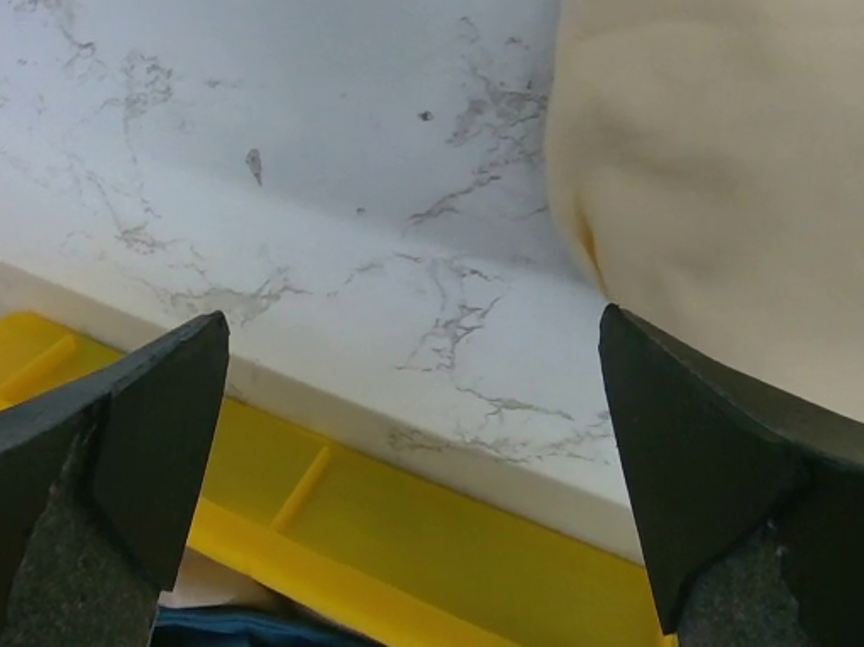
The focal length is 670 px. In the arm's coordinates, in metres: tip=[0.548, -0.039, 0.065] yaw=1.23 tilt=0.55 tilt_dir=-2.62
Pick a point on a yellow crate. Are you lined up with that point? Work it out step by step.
Yellow crate: at (405, 561)
Spot straight below the gripper: (482, 232)
Offset right in the image ≈ -0.008 m
Offset up in the image ≈ -0.104 m
Image right, in the arm's axes = (cos(yaw), sin(yaw)) = (cos(1.23), sin(1.23)) = (0.334, 0.942)
Image up, in the arm's axes = (-sin(yaw), cos(yaw)) = (-0.942, 0.334)
Move = offset right × image right + offset up × image up = -0.008 × (0.334, 0.942) + (-0.104) × (-0.942, 0.334) = (0.095, -0.042) m
New position = tip + move = (0.548, -0.039) + (0.095, -0.042) = (0.643, -0.081) m
Distance to move = √(0.095² + (-0.042)²) = 0.104 m
Lined up (within 0.02 m)? 0.104 ≥ 0.02, so no
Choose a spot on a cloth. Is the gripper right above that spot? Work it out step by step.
Cloth: at (749, 148)
Spot straight below the gripper: (482, 232)
Offset right in the image ≈ 0.062 m
Offset up in the image ≈ 0.036 m
Image right, in the arm's axes = (cos(yaw), sin(yaw)) = (cos(1.23), sin(1.23)) = (0.334, 0.942)
Image up, in the arm's axes = (-sin(yaw), cos(yaw)) = (-0.942, 0.334)
Move = offset right × image right + offset up × image up = 0.062 × (0.334, 0.942) + 0.036 × (-0.942, 0.334) = (-0.013, 0.070) m
New position = tip + move = (0.548, -0.039) + (-0.013, 0.070) = (0.535, 0.031) m
Distance to move = √((-0.013)² + 0.070²) = 0.071 m
Lined up (within 0.02 m)? 0.071 ≥ 0.02, so no
